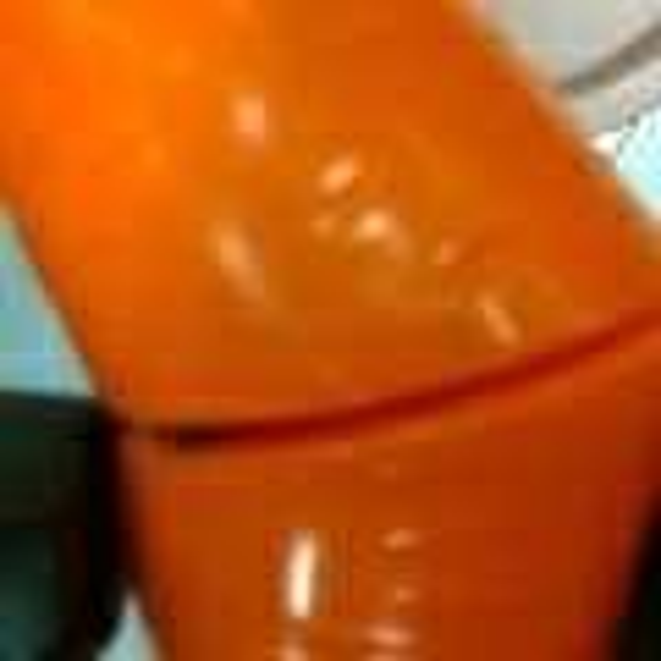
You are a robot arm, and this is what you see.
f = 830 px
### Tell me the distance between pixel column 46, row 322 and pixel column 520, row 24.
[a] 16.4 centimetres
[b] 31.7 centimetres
a

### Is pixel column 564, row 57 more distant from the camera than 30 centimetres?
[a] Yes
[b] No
b

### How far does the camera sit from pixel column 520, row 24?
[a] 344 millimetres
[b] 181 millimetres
b

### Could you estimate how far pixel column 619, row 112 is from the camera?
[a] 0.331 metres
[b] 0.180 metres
b

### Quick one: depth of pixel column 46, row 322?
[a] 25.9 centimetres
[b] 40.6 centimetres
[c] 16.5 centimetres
a

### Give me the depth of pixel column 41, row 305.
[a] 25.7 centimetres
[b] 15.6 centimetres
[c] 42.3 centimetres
a

